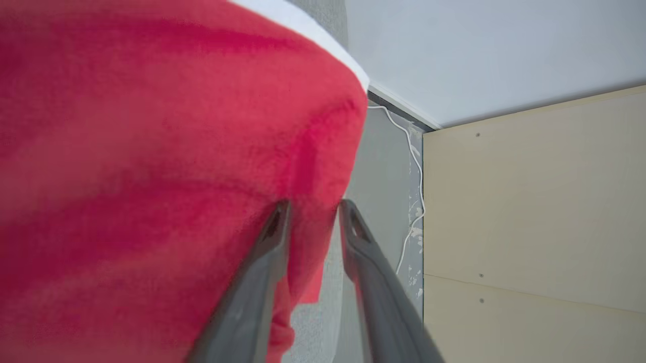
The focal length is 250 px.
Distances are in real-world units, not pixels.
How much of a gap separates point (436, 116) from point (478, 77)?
9.16 inches

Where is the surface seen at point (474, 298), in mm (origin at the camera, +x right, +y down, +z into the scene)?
(478, 371, 764)

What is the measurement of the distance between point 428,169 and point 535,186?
1.104 feet

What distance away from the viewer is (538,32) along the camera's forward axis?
474 millimetres

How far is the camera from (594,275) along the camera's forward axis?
1.804 feet

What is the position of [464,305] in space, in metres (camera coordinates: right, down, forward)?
(0.455, 0.400, 0.780)

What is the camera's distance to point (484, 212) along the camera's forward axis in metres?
0.771

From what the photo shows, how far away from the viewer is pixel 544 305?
61.9cm

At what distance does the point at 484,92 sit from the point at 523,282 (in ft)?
1.772

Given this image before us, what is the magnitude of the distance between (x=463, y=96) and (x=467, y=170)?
0.250 m

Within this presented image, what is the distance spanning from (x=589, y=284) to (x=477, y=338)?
33.4 cm

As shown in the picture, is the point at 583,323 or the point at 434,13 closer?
the point at 434,13

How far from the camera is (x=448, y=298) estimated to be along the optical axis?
2.754ft

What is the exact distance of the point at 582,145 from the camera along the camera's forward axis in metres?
0.589

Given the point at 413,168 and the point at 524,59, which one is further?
the point at 413,168

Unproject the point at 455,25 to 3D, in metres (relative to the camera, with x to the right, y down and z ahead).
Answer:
(0.267, -0.310, 0.485)

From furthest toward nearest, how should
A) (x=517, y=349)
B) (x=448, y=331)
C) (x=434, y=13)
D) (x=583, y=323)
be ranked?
(x=448, y=331) → (x=517, y=349) → (x=583, y=323) → (x=434, y=13)

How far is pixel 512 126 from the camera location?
742mm

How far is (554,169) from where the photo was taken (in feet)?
2.070

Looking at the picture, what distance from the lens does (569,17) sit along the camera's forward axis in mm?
425

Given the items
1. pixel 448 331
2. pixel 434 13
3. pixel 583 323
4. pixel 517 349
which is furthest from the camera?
pixel 448 331

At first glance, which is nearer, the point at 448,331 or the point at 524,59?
the point at 524,59

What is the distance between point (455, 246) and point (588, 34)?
650 millimetres
